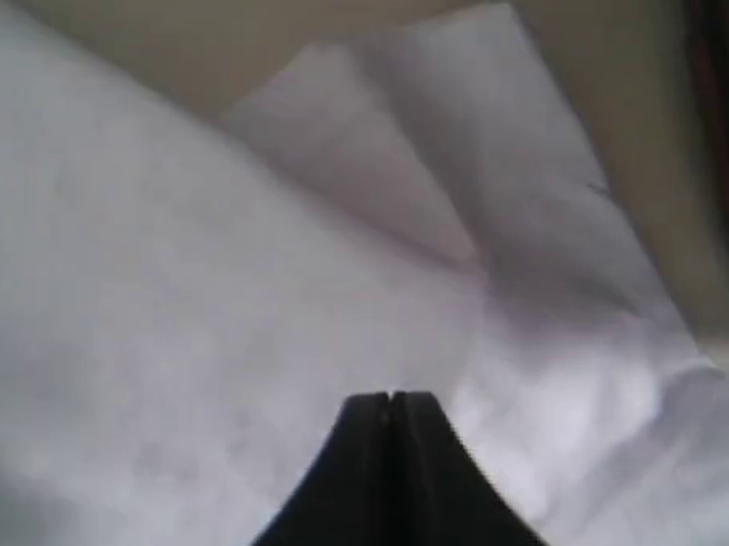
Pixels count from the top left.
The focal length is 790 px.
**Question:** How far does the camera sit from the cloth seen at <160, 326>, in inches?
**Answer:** Depth: 6.8 in.

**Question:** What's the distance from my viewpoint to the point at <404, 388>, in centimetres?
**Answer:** 17.6 cm, roughly.

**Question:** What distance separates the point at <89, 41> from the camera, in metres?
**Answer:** Depth: 0.177 m.

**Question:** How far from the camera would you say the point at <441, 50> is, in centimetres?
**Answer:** That's 18.3 cm.

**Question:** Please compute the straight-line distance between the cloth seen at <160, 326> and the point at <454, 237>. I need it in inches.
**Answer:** That's roughly 2.7 in.

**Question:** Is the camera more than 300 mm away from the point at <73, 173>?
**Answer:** no

